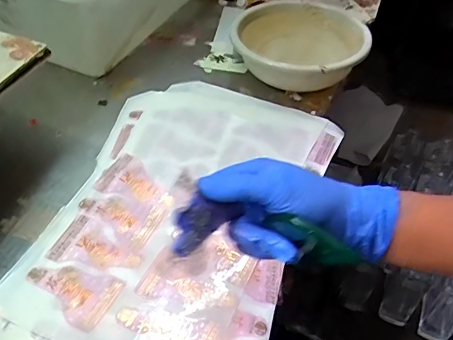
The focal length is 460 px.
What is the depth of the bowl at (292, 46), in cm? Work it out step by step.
Endpoints: (230, 33), (367, 55)
Physical size ≈ 20.1 cm
Apparent size = √((367 − 230)² + (55 − 33)²) = 139 px
Depth = focal length × physical size / apparent size = 460 × 20.1 / 139 = 66.5 cm
